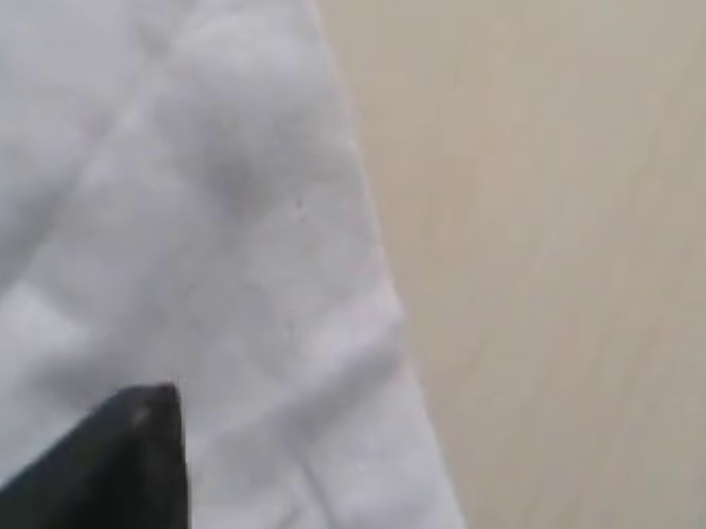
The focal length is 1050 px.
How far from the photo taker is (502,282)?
0.645 feet

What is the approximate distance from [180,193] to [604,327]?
8.3 centimetres

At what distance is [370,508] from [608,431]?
0.048 meters

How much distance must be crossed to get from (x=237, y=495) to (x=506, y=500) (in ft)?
0.161

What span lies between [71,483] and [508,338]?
114mm

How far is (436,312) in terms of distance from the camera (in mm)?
195

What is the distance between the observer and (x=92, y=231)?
0.611ft

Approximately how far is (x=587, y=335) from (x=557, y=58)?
0.174ft

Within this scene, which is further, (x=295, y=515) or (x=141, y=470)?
(x=295, y=515)

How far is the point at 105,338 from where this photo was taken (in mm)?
187

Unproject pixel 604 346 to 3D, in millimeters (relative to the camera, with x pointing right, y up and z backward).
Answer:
(48, -16, -200)

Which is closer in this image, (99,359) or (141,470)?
(141,470)

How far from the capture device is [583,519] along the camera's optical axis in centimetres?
20.0

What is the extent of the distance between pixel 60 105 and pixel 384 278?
0.064m

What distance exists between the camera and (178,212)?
18.8 centimetres

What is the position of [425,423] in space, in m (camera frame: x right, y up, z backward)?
(0.013, -0.029, -0.196)

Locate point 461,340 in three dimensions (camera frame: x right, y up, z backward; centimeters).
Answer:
(2.0, -1.4, -19.6)

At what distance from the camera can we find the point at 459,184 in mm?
194

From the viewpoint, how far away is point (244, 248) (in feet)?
0.629

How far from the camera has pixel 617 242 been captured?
198 millimetres

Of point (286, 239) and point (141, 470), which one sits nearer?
point (141, 470)
